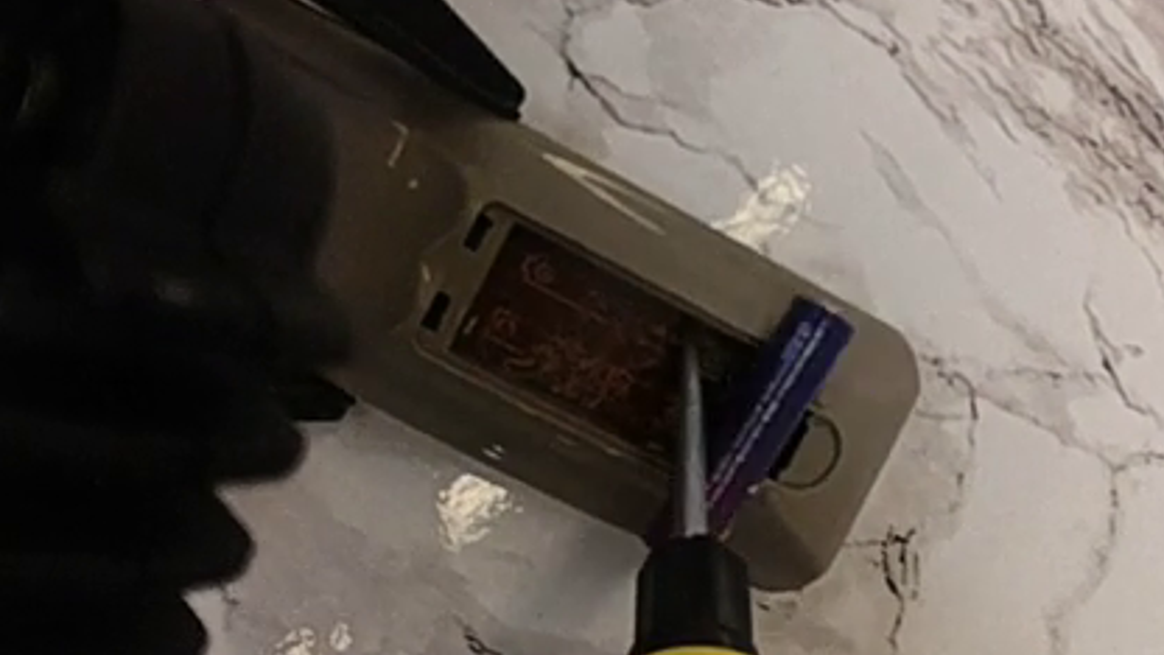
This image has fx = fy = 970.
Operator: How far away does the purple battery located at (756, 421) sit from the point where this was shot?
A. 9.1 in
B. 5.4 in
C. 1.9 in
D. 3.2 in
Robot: B. 5.4 in
